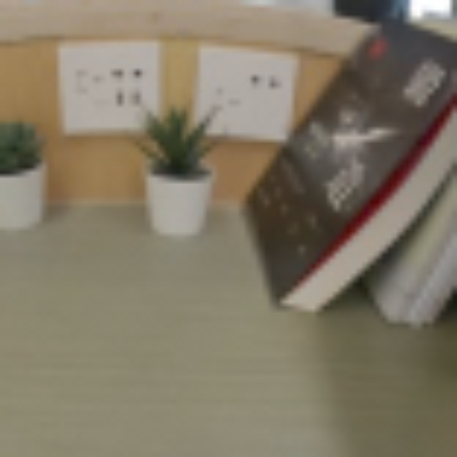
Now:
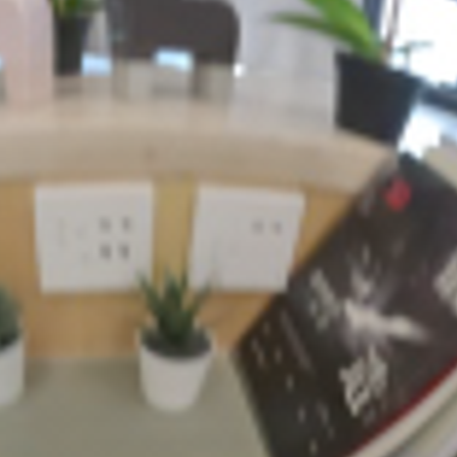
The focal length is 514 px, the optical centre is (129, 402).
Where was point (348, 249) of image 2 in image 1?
[337, 96]
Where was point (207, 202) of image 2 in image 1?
[208, 57]
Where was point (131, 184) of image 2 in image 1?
[141, 42]
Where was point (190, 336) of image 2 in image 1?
[192, 166]
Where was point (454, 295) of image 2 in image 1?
[418, 96]
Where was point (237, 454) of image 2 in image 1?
[233, 271]
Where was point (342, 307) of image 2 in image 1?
[331, 138]
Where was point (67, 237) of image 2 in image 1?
[86, 84]
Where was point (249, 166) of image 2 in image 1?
[244, 29]
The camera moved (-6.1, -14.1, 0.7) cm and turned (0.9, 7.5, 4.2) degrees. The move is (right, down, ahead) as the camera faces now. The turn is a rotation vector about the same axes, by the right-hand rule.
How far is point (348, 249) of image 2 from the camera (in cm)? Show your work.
Same point in image 1: (337, 96)
Lens distortion: too large to triangulate
Depth by eye ≈ 36.2 cm
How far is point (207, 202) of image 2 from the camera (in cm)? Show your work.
Same point in image 1: (208, 57)
Lens distortion: too large to triangulate
Depth by eye ≈ 36.4 cm
